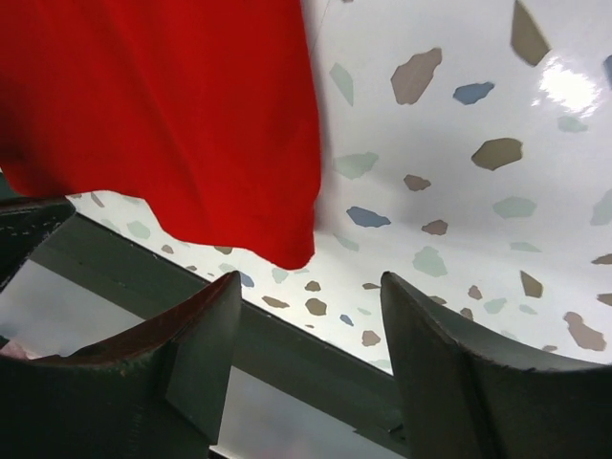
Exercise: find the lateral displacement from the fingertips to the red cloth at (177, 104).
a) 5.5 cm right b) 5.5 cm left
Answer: b
